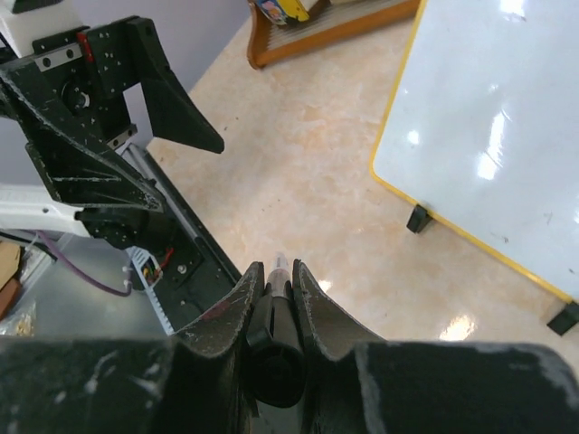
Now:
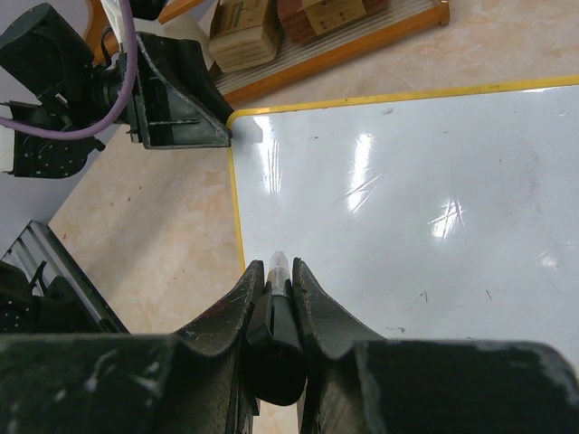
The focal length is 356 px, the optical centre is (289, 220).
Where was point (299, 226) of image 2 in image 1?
[424, 159]
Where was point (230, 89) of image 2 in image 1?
[337, 22]
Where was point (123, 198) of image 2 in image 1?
[219, 127]
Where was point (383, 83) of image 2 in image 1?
hidden
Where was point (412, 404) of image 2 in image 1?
on the gripper
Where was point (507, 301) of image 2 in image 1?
out of view
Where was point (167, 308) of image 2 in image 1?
[261, 233]
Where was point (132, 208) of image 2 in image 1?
[228, 137]
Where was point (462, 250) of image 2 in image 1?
out of view
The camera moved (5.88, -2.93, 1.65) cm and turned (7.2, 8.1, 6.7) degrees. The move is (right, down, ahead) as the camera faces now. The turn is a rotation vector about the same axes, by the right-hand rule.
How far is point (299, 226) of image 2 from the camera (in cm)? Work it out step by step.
Same point in image 1: (424, 159)
Lens distortion: small
Without the rotation = (424, 159) rotated by (-7.2, -8.1, -6.7) degrees = (363, 194)
Shift in x = 363 − 299 = 64 px
Pixels from centre = 363 − 289 = 74 px
Depth = (focal length × move right − pixels from centre × move ahead) ÷ shift = (356 × 5.88 − 74 × 1.65) ÷ 64 = (2093.28 − 122.1) ÷ 64 = 1971.18 ÷ 64 = 30.8 cm
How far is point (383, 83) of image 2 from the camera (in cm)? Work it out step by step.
Same point in image 1: hidden, so can't triangulate
Estimated depth ≈ 46.3 cm
